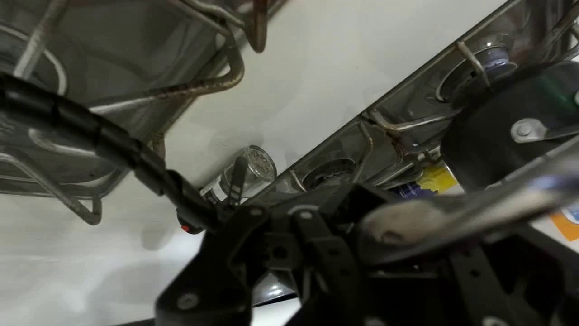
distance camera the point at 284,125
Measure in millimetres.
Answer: About 323 millimetres
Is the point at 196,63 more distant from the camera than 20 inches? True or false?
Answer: False
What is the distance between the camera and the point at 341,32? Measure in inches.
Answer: About 9.8 inches
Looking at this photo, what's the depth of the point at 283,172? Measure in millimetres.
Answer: About 401 millimetres
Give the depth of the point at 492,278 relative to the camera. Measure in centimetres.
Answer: About 8.3 centimetres
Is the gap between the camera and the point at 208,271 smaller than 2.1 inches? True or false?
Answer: False
